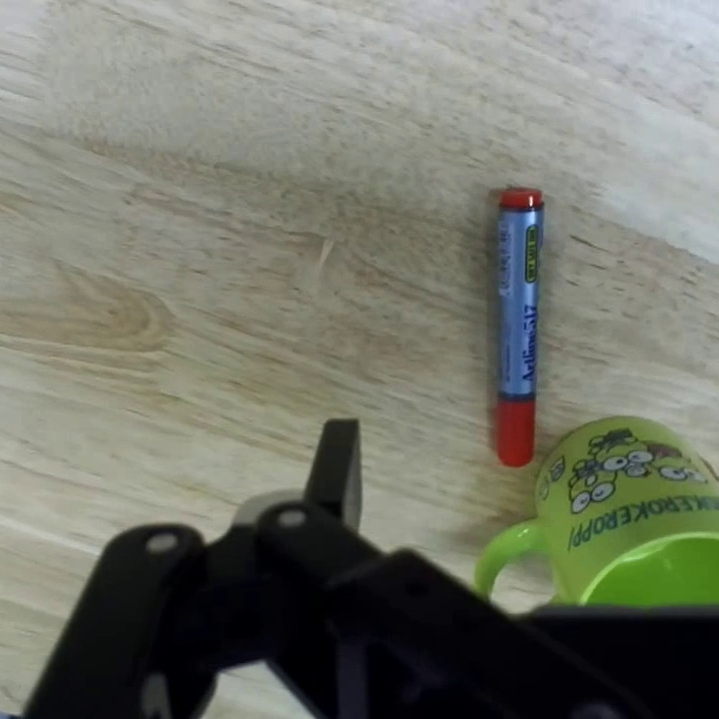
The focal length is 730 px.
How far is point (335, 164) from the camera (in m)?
0.307
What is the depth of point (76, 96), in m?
0.294
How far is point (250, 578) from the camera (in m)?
0.110
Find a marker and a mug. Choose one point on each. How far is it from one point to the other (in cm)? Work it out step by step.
Marker: pixel (520, 198), depth: about 30.1 cm
Mug: pixel (640, 530), depth: about 27.5 cm
Offset in the image plane: about 13.7 cm
Depth offset = 30.1 - 27.5 = 2.6 cm
Distance = sqrt(offset in the image plane^2 + depth offset^2) = sqrt(13.7^2 + 2.6^2) = 13.9 cm
